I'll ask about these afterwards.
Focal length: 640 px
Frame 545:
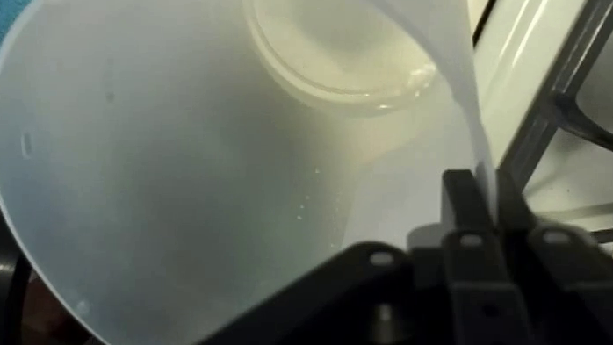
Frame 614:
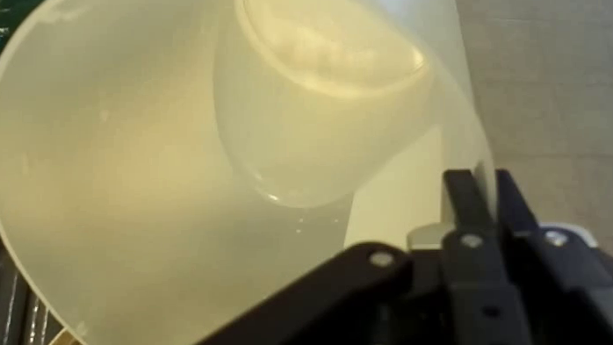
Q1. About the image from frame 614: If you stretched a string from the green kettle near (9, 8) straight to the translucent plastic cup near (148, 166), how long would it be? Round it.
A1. 0.20 metres

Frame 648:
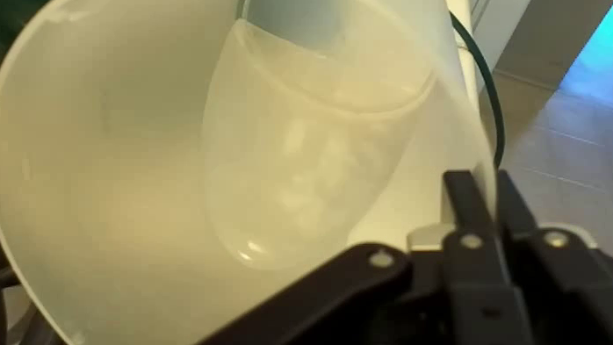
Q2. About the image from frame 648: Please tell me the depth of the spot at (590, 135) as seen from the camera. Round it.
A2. 2.21 metres

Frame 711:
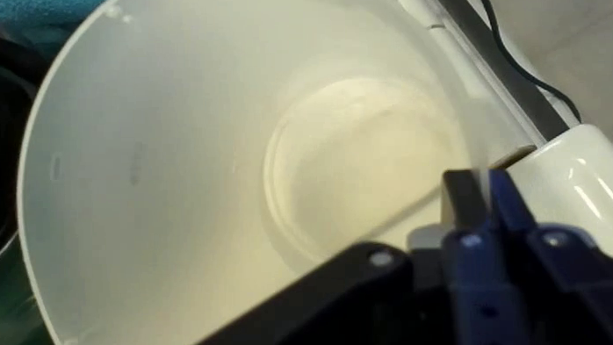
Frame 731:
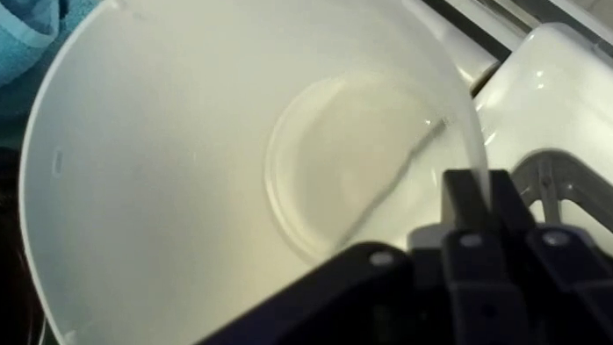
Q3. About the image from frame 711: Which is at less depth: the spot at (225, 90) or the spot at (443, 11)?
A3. The spot at (225, 90)

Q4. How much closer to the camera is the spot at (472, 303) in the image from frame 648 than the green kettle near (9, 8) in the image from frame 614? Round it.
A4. 0.26 metres

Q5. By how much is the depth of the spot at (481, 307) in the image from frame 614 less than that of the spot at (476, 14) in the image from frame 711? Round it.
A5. 0.32 metres

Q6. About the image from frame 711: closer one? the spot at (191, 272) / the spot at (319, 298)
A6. The spot at (319, 298)

